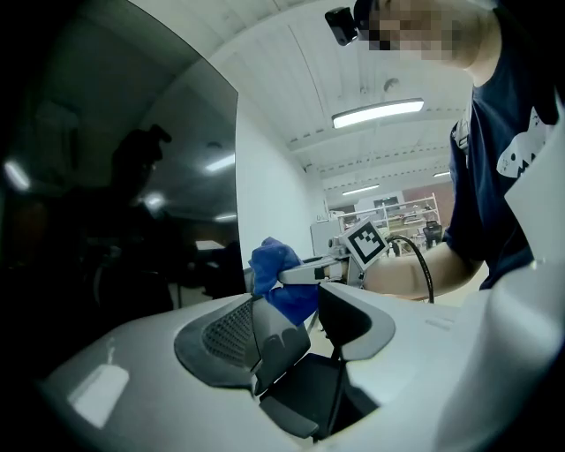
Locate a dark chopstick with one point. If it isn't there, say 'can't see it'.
can't see it
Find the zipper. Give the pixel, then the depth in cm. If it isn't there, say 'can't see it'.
can't see it
